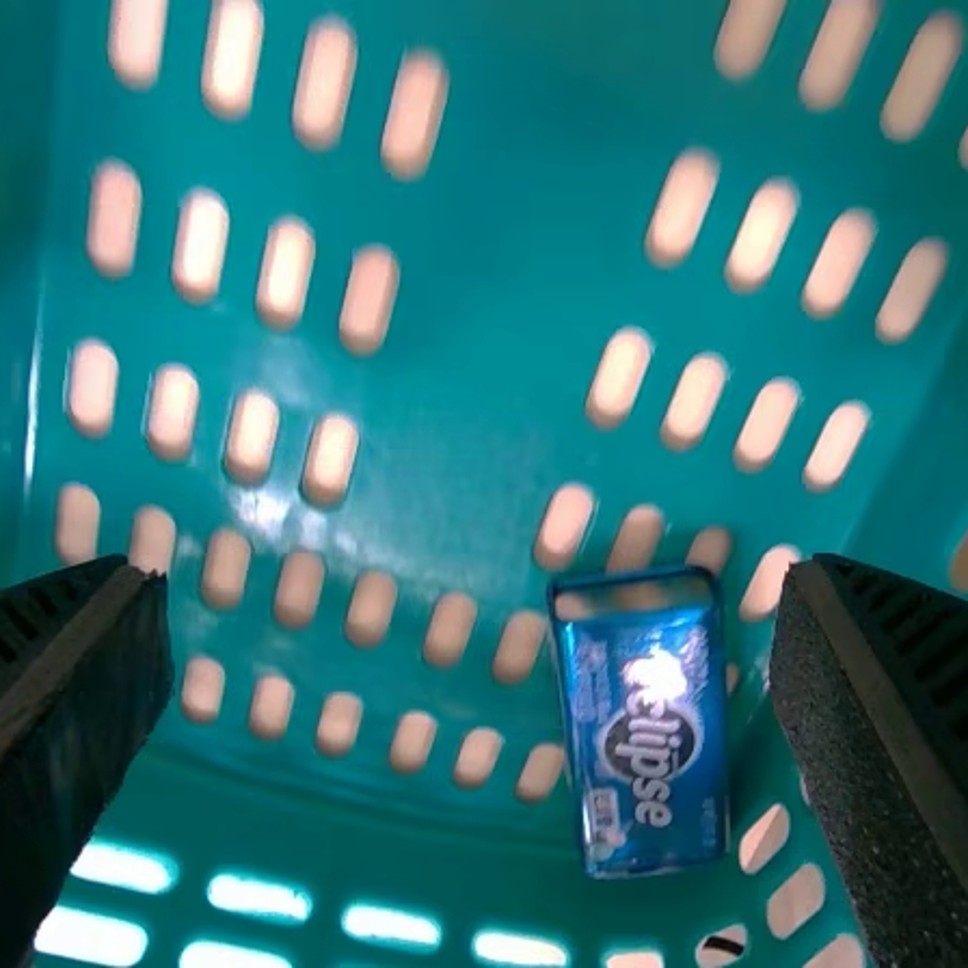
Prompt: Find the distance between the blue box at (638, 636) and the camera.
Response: Depth: 189 mm.

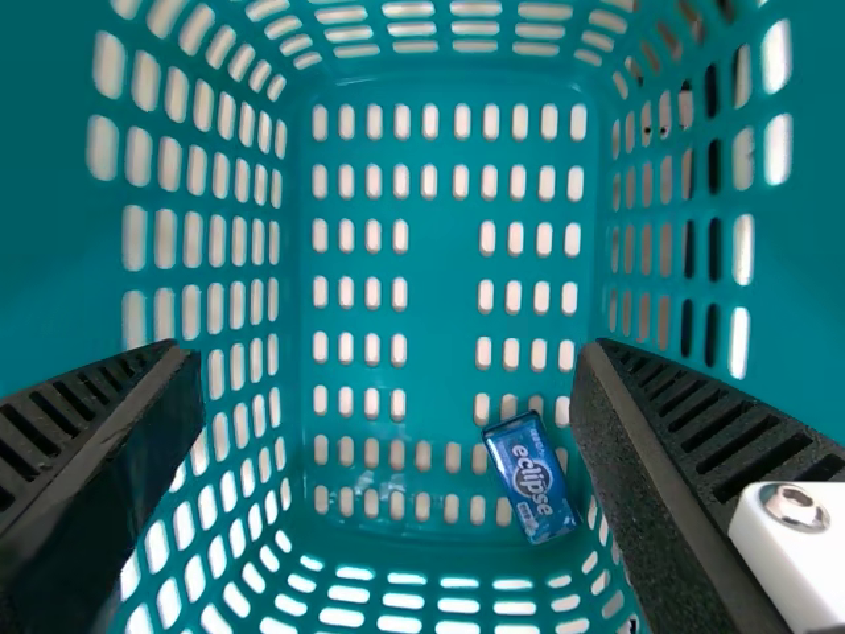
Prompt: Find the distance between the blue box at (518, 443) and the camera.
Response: Depth: 324 mm.

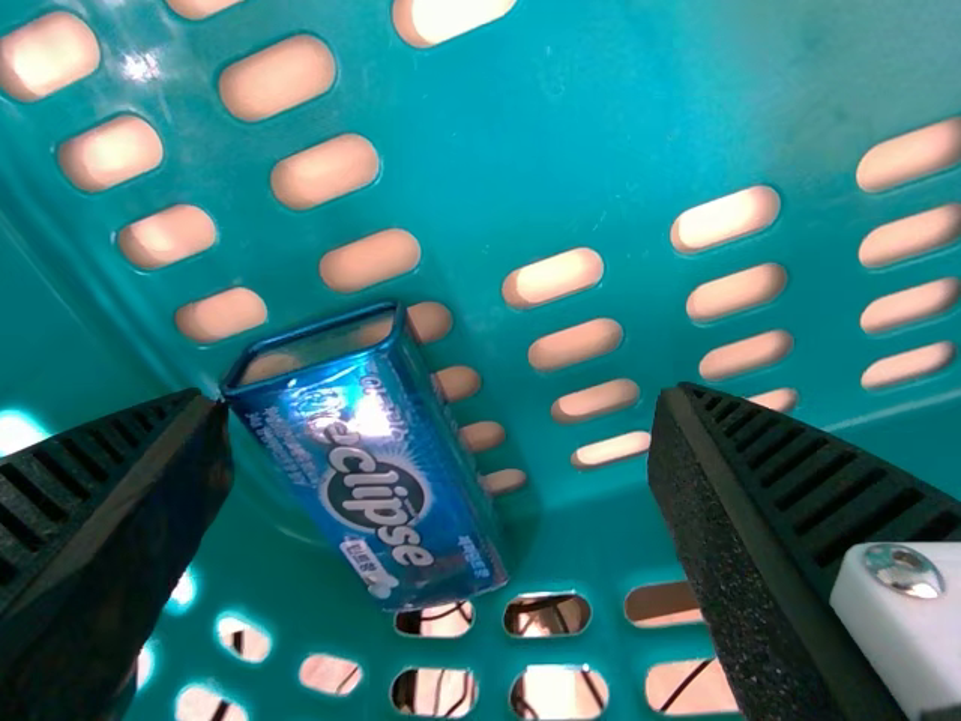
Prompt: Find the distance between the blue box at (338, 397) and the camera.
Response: Depth: 117 mm.

